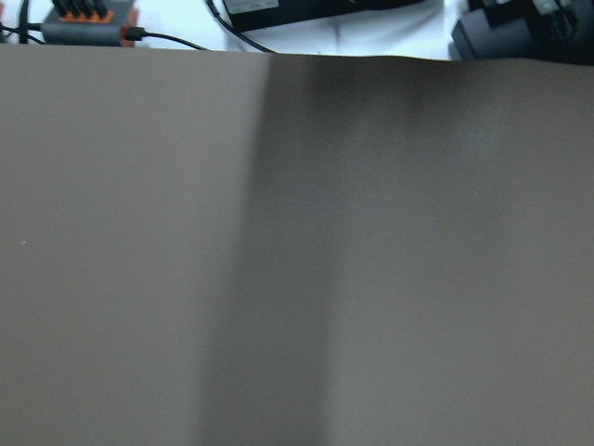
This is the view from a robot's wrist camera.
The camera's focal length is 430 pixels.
Find the depth of the spot at (220, 141). No need to be exact. Depth: 0.35 metres.
Tell me if the spot at (422, 308) is beyond 0.8 metres from the camera. Return a boolean. false
please estimate depth for the spot at (291, 130)
No need to be exact. About 0.35 metres from the camera.
